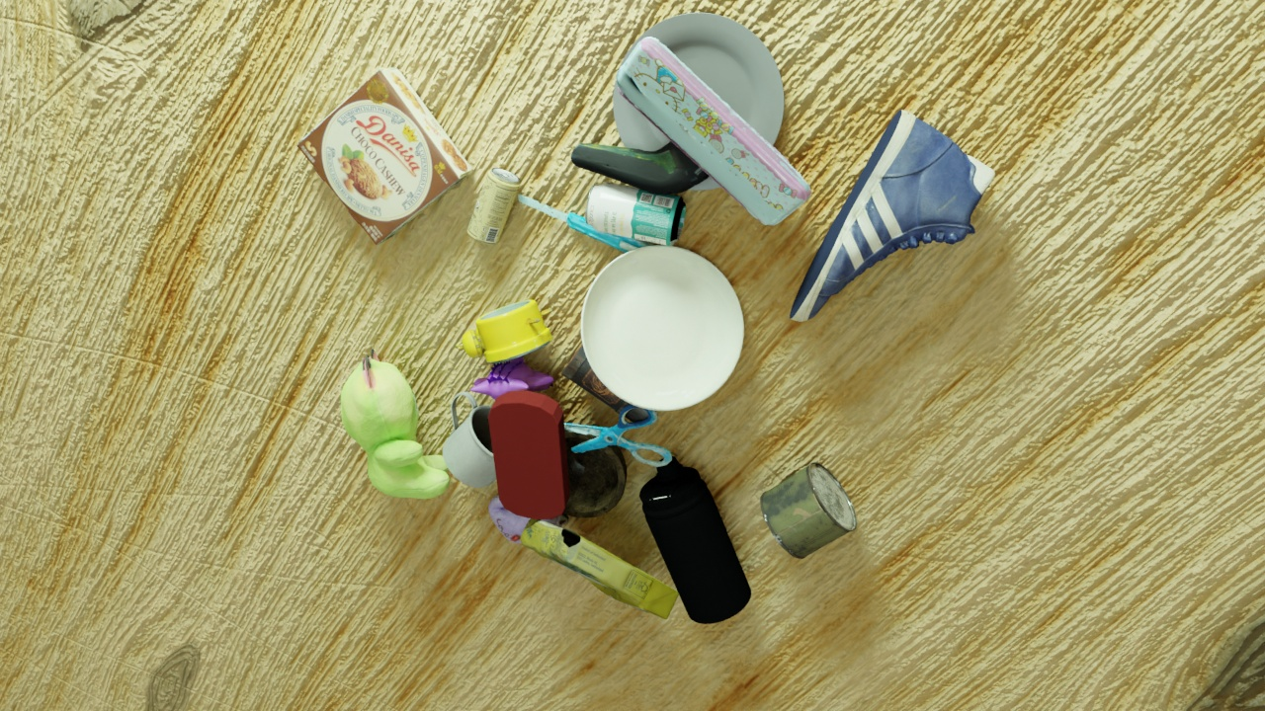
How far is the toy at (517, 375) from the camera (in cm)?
108.3
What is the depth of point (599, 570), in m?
1.09
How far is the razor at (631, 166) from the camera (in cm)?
95.0
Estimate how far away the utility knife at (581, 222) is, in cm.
102.0
